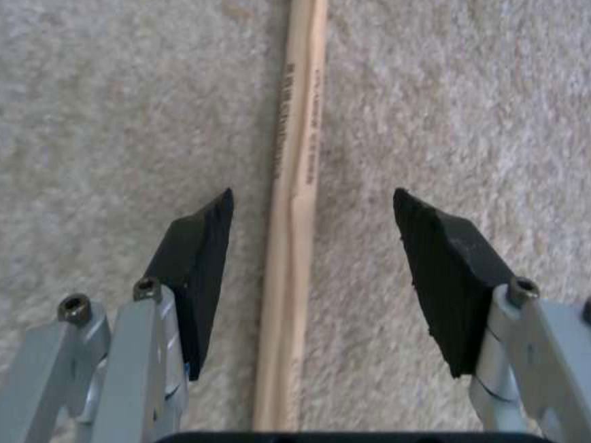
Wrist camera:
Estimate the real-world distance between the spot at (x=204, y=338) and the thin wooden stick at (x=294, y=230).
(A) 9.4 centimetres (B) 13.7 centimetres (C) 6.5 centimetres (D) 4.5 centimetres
D
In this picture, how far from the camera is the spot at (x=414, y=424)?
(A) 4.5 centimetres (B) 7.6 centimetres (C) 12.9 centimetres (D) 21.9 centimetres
C
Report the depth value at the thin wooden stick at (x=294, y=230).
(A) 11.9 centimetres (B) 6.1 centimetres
A
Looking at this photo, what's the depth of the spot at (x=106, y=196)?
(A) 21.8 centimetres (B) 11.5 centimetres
B
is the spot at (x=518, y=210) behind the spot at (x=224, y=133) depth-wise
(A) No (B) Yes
B
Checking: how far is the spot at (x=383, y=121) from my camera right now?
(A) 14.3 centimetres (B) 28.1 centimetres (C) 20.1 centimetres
A
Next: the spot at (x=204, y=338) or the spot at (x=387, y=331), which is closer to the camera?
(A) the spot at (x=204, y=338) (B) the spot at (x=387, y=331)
A
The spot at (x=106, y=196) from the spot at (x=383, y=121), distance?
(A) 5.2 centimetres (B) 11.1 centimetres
B
